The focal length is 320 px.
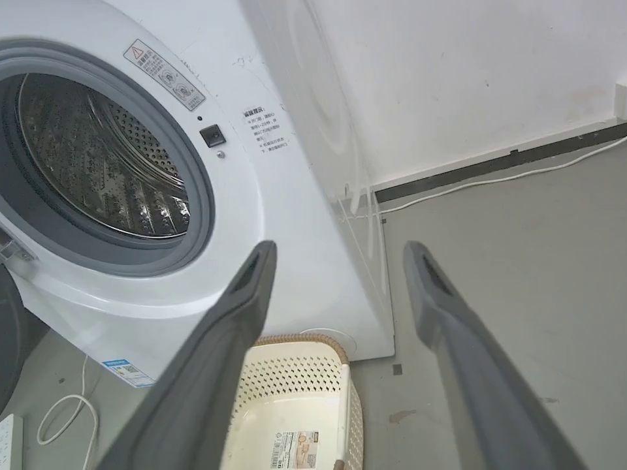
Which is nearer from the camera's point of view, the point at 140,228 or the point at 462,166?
the point at 140,228

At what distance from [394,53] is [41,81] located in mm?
667

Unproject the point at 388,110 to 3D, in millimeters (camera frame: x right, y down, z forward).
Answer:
(191, -319, 803)

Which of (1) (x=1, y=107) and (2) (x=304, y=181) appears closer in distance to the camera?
(2) (x=304, y=181)

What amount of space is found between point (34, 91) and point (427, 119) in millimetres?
781

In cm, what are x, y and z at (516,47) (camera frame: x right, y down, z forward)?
(46.2, -42.8, 69.0)

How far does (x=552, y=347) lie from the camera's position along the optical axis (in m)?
0.491

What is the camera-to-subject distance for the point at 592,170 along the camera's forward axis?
2.420 ft

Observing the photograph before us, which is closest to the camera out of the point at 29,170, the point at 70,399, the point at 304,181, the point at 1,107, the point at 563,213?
the point at 304,181

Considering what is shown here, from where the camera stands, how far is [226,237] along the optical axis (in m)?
0.452

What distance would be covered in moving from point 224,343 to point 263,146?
0.294m

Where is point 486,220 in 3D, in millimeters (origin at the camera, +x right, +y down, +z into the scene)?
(418, -35, 755)

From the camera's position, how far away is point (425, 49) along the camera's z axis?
71.5 cm

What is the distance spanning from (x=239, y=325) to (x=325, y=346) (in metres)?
0.444

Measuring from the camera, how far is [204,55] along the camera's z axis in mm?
292

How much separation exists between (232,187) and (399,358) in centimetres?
42.9

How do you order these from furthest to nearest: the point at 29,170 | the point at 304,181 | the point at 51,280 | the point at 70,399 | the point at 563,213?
the point at 70,399 → the point at 563,213 → the point at 51,280 → the point at 29,170 → the point at 304,181

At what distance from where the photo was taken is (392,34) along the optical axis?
27.70 inches

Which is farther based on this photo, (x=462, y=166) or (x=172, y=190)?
(x=462, y=166)

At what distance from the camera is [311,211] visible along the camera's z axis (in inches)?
15.08

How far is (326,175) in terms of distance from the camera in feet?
1.280

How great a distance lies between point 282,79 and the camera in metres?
0.318

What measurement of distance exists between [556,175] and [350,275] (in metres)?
0.686
